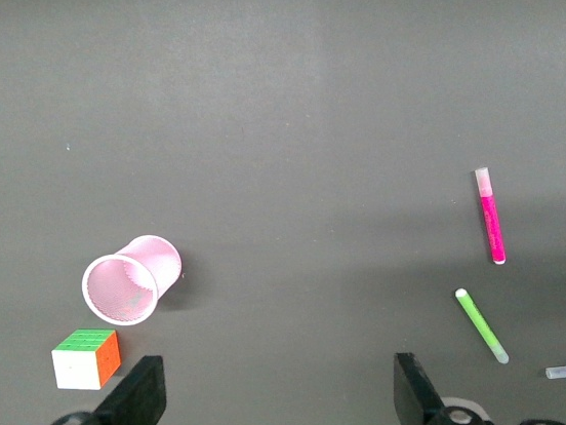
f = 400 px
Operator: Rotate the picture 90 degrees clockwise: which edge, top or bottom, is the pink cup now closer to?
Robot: top
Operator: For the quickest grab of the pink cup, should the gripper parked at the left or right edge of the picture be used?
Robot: left
